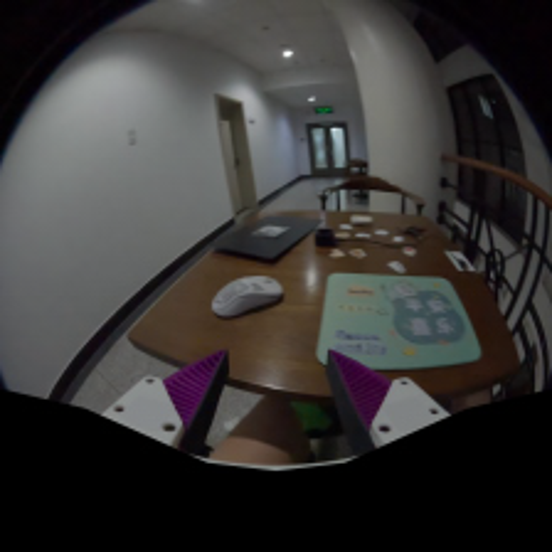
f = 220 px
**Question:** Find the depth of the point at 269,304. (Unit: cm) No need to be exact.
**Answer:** The point at 269,304 sits about 37 centimeters away.

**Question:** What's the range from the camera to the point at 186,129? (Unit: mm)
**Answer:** It's about 2205 millimeters away.

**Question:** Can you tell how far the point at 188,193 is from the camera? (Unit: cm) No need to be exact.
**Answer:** The depth is 252 centimeters.

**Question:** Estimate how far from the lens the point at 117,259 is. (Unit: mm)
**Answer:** About 1623 millimeters.

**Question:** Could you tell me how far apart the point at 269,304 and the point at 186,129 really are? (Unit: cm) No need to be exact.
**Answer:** Roughly 298 centimeters in a straight line.

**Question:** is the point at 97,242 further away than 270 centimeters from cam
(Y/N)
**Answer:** N.

